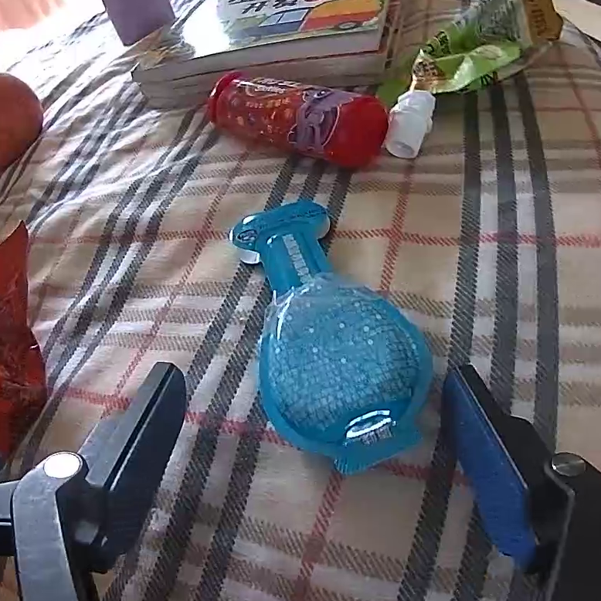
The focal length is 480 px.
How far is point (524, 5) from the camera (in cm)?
21.3
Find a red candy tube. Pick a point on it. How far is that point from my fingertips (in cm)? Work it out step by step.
Where the fingertips would meet: at (313, 379), depth ≈ 12.9 cm
Red candy tube: at (301, 120), depth ≈ 19.1 cm
Ahead = object depth - fingertip depth = 19.1 - 12.9 = 6.2 cm
Right of the fingertips ≈ -0.4 cm
Down from the fingertips ≈ -8.9 cm
Straight-line distance = √(ahead² + right² + down²) = √(6.2² + (-0.4)² + (-8.9)²) = 10.9 cm
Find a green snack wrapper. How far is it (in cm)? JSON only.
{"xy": [470, 57], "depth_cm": 18.3}
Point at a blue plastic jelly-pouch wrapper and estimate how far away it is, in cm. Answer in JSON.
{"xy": [337, 358], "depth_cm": 11.3}
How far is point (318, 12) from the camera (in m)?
0.26
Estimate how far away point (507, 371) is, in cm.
11.9
